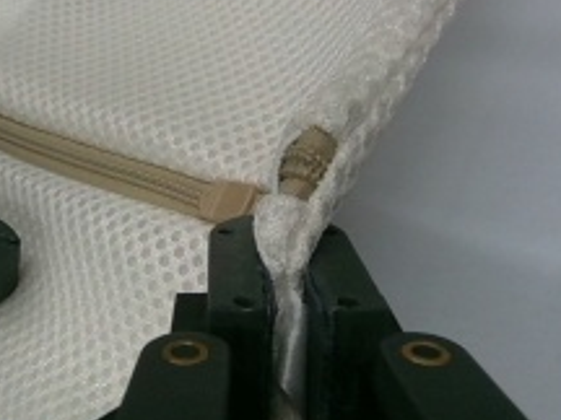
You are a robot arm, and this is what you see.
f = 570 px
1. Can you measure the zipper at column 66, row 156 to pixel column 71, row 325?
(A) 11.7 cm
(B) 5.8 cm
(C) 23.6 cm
(B)
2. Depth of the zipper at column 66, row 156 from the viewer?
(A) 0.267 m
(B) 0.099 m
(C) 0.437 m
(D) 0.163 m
(D)
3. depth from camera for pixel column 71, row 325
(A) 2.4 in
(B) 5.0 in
(B)
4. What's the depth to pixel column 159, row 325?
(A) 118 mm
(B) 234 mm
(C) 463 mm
(A)
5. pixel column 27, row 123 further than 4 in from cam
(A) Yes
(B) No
(A)
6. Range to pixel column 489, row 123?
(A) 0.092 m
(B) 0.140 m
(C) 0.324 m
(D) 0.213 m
(B)
